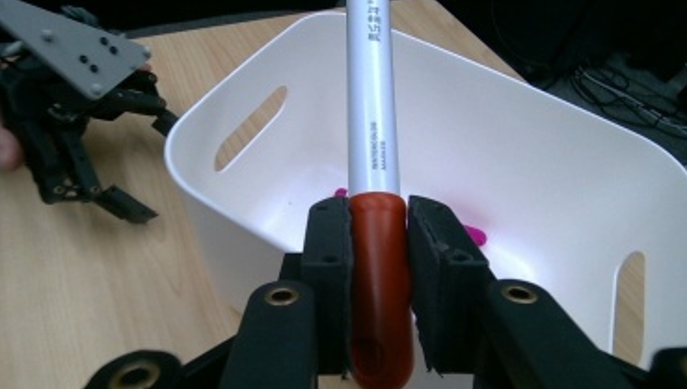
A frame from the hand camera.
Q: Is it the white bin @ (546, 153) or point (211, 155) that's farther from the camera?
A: The white bin @ (546, 153)
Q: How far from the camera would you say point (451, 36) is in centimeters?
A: 56.6 cm
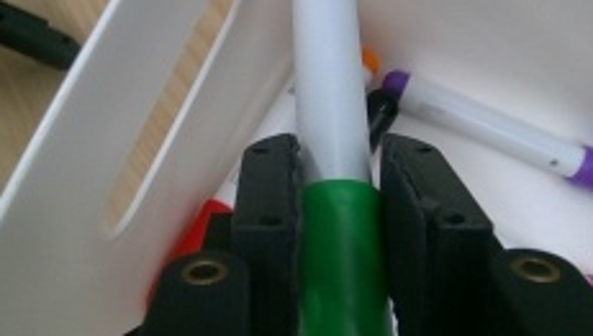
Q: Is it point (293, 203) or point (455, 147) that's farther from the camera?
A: Point (455, 147)
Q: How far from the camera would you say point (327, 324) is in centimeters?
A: 8.9 cm
